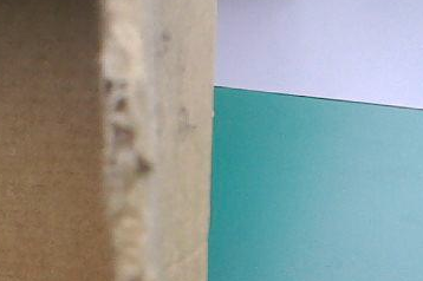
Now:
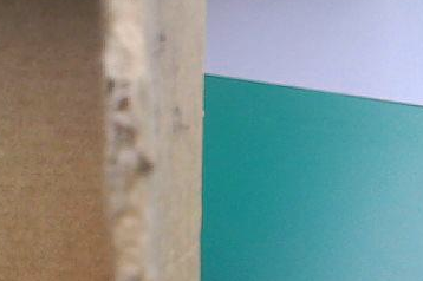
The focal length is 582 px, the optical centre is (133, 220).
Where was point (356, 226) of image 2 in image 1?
[274, 210]
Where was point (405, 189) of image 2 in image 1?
[316, 176]
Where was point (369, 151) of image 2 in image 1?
[283, 144]
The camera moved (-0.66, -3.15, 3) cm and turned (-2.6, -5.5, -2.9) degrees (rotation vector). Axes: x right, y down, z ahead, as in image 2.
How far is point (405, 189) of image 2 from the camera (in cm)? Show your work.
Match in image 1: (316, 176)
Lens distortion: small
With the camera's turn undone = (316, 176) rotated by (2.6, 5.5, 2.9) degrees = (383, 158)
Shift in y = 158 - 189 = -31 px
Pixels from centre = 158 - 220 = -62 px
Depth = (focal length * move down - pixels from centre * move ahead) / shift = (582 * (-3.15) - (-62) * 3) / (-31) = (-1833.3 - (-186)) / (-31) = -1647.3 / (-31) = 53.1 cm
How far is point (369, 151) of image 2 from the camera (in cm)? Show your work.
Match in image 1: (283, 144)
Lens distortion: small
With the camera's turn undone = (283, 144) rotated by (2.6, 5.5, 2.9) degrees = (350, 124)
Shift in y = 124 - 151 = -27 px
Pixels from centre = 124 - 220 = -96 px
Depth = (focal length * move down - pixels from centre * move ahead) / shift = (582 * (-3.15) - (-96) * 3) / (-27) = (-1833.3 - (-288)) / (-27) = -1545.3 / (-27) = 57.2 cm
